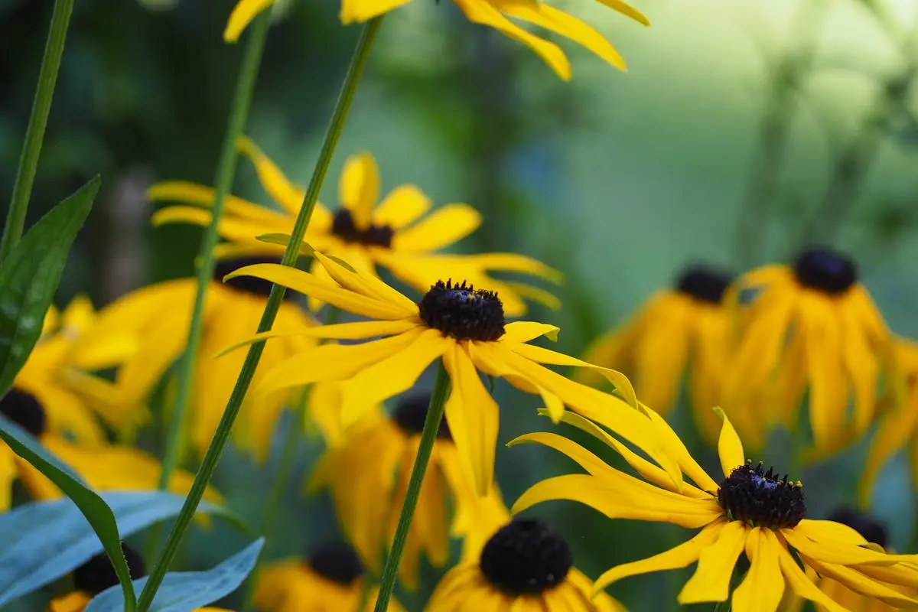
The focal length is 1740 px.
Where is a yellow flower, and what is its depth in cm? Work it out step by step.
Position in the image: (459, 350)
Endpoints: (228, 277), (657, 428)
Span in the image = sqrt((657 - 228)**2 + (428 - 277)**2) = 455 px
True span ~ 6.8 cm
Depth = focal length * true span / span in the image = 1740 * 6.8 / 455 = 26.0 cm
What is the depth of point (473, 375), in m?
0.257
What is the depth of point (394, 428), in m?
0.394
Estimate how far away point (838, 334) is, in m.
0.419
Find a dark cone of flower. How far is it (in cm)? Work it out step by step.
Position in the image: (525, 558)
Endpoints: (478, 562), (570, 552)
Span in the image = sqrt((570 - 478)**2 + (562 - 552)**2) = 93 px
True span ~ 1.6 cm
Depth = focal length * true span / span in the image = 1740 * 1.6 / 93 = 29.9 cm
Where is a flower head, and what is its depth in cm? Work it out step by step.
Position in the image: (361, 229)
Endpoints: (155, 185), (559, 274)
Span in the image = sqrt((559 - 155)**2 + (274 - 185)**2) = 414 px
True span ~ 8.9 cm
Depth = focal length * true span / span in the image = 1740 * 8.9 / 414 = 37.4 cm
